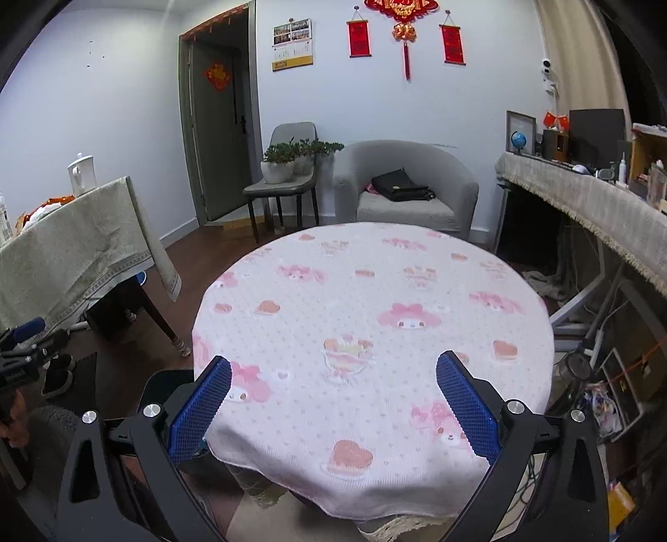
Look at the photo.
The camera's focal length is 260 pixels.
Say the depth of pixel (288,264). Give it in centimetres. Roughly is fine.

40 centimetres

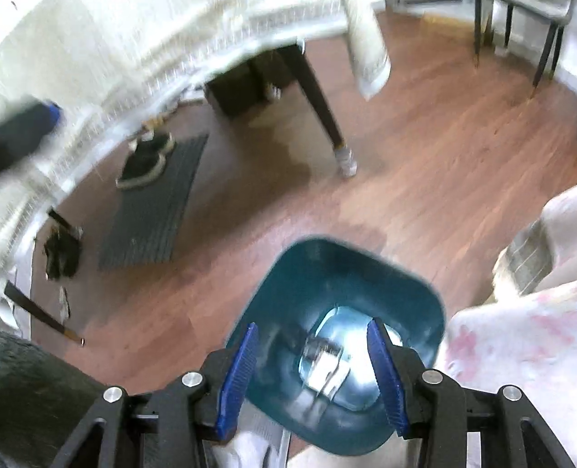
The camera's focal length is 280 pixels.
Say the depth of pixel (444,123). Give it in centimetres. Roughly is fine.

76 centimetres

